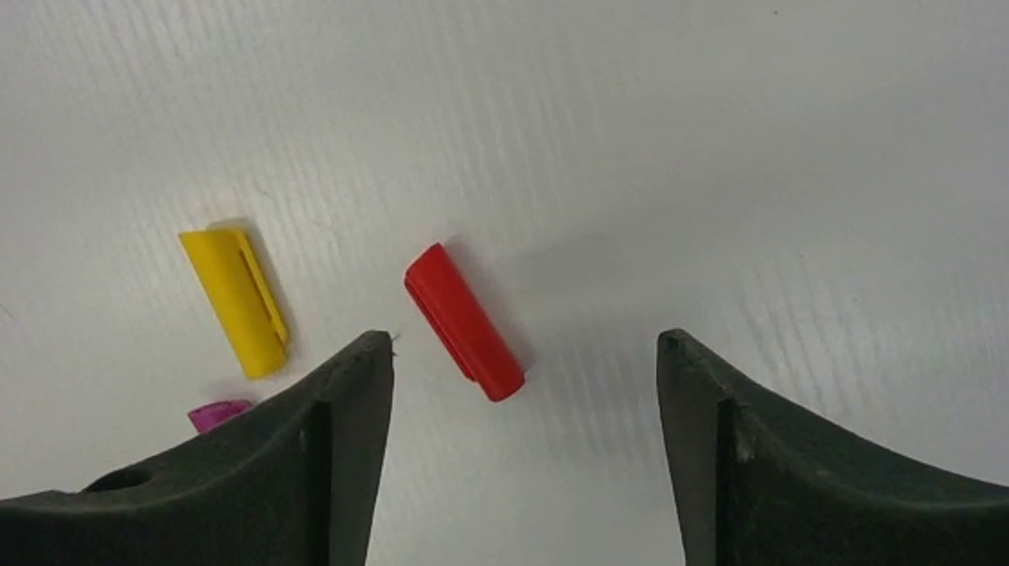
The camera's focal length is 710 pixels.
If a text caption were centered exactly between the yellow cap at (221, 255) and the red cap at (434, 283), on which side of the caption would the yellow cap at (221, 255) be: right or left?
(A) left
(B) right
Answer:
A
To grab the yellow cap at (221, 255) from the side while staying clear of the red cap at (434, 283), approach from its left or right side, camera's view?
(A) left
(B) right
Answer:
A
